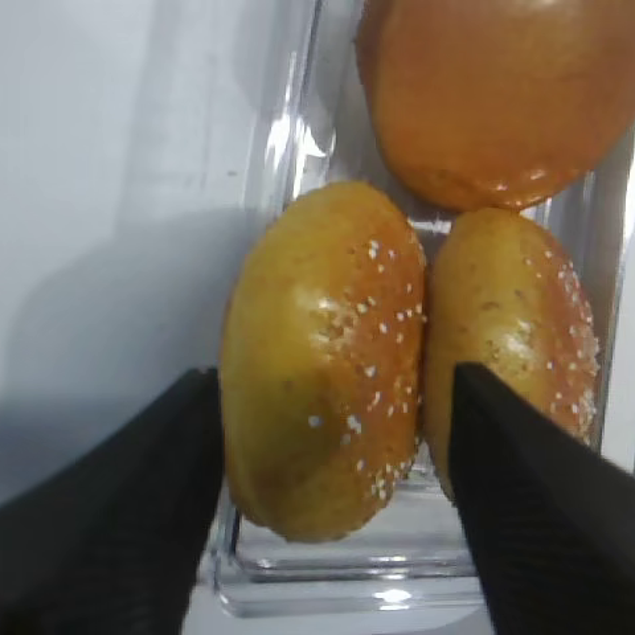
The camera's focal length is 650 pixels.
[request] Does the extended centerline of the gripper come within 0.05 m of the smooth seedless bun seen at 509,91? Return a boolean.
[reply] false
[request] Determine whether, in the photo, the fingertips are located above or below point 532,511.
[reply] above
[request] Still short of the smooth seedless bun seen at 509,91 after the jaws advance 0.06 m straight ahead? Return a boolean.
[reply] true
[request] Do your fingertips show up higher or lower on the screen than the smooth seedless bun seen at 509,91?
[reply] lower
